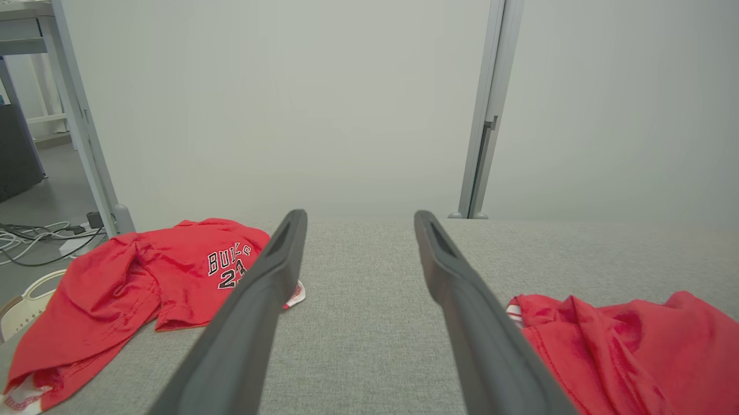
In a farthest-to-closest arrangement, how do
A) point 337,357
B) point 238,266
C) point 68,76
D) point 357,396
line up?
point 68,76 > point 238,266 > point 337,357 > point 357,396

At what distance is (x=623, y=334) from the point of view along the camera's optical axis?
0.20 m

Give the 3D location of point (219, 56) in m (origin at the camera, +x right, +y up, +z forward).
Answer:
(-0.344, 0.333, 0.636)

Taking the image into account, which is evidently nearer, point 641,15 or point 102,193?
point 641,15

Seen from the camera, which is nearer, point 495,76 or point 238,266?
point 238,266

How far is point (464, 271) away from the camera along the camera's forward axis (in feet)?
0.25

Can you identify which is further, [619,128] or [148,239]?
[619,128]

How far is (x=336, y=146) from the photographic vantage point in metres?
0.71

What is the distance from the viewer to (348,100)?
26.31 inches

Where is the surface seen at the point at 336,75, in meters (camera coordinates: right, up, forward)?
(-0.074, 0.290, 0.647)

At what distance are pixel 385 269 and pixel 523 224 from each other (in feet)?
0.90

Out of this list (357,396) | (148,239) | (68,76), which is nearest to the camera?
(357,396)

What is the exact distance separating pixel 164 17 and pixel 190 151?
1.010ft

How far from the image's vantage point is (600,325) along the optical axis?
0.20 m

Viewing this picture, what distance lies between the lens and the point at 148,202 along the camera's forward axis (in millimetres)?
791

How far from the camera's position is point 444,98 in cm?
66.3

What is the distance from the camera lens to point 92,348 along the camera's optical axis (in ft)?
0.74

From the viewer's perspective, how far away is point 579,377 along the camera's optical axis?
18.0 cm

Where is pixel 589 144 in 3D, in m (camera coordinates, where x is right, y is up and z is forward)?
(0.558, 0.142, 0.696)

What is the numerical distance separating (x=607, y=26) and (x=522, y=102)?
0.23m

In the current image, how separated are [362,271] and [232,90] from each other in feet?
1.89

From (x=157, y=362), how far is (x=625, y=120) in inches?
38.62

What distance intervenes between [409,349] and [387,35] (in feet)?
2.03
